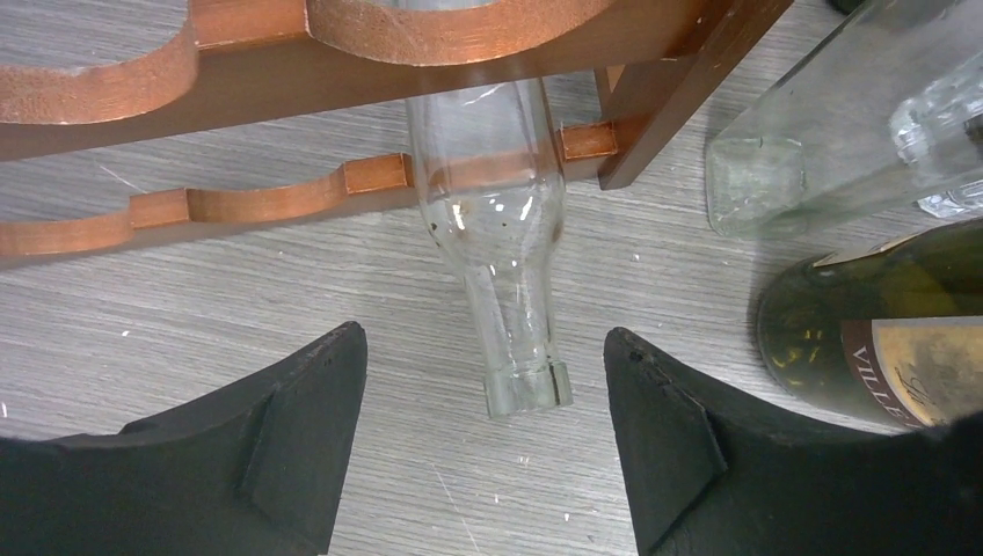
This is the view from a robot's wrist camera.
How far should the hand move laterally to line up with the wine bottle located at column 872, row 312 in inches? 5.0 inches to the right
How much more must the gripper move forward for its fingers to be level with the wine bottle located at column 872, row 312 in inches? 0.6 inches
